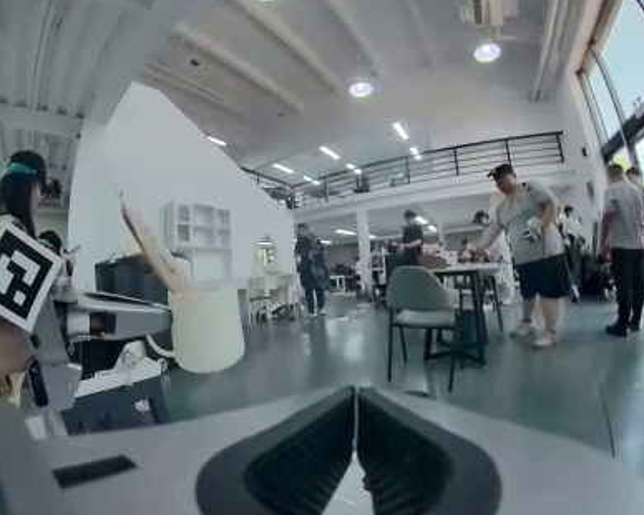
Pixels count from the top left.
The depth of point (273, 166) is 30.3 ft.
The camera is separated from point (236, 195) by 14.3 ft.
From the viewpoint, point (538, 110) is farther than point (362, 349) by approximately 6.7 ft.
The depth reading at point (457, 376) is 4.8 ft.
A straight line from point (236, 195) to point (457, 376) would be 13.9 ft long.
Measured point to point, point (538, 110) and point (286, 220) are 22.6 ft apart.
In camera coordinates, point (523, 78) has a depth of 14.3 ft.
